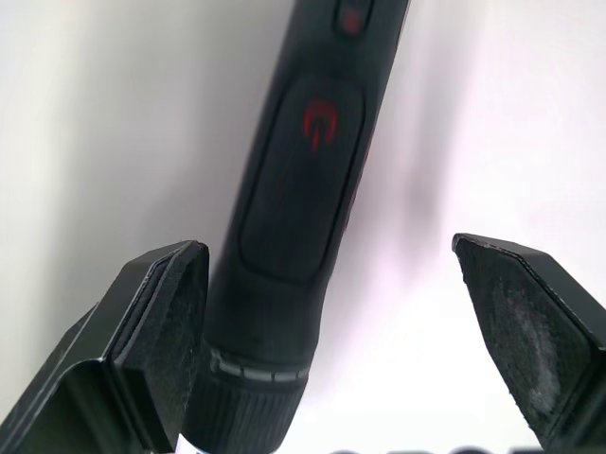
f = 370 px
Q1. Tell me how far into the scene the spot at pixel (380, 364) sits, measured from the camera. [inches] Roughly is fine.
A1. 5 inches or so.

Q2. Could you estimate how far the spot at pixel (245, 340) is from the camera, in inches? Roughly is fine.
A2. Roughly 4 inches.

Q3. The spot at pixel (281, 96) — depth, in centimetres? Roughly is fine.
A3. Roughly 10 centimetres.

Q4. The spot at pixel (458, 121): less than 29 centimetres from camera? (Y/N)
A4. Y.

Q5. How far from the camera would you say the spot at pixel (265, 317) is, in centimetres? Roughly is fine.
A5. About 10 centimetres from the camera.

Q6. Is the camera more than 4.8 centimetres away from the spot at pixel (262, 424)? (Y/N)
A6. Y.

